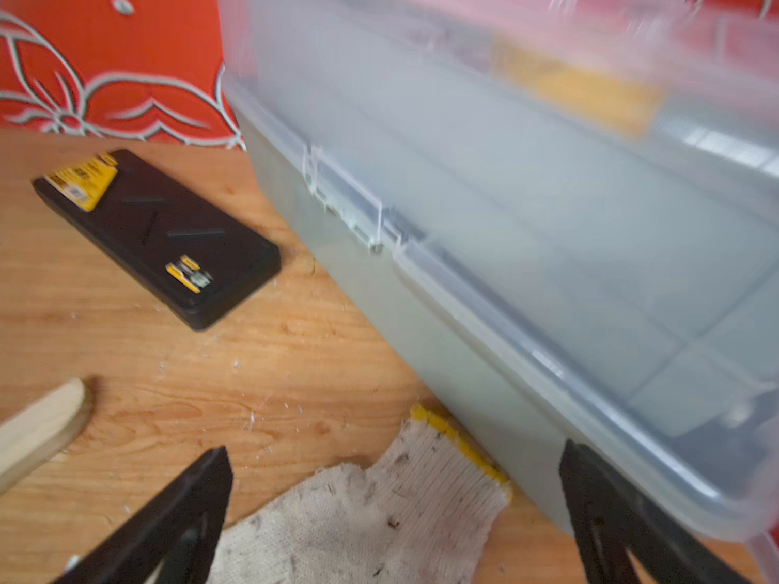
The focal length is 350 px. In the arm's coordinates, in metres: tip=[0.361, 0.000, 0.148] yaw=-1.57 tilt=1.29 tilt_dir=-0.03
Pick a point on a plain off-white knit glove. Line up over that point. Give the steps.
Plain off-white knit glove: at (367, 517)
Going straight down, the gripper lands at: (371, 561)
Offset right in the image ≈ -0.004 m
Offset up in the image ≈ 0.018 m
Image right, in the arm's axes = (cos(yaw), sin(yaw)) = (cos(-1.57), sin(-1.57)) = (0.001, -1.000)
Image up, in the arm's axes = (-sin(yaw), cos(yaw)) = (1.000, 0.001)
Move = offset right × image right + offset up × image up = -0.004 × (0.001, -1.000) + 0.018 × (1.000, 0.001) = (0.018, 0.004) m
Goal = tip + move = (0.361, 0.000) + (0.018, 0.004) = (0.379, 0.004) m
Distance to move = √(0.018² + 0.004²) = 0.018 m
Lined up before the move (within 0.02 m)? 0.018 < 0.02, so yes
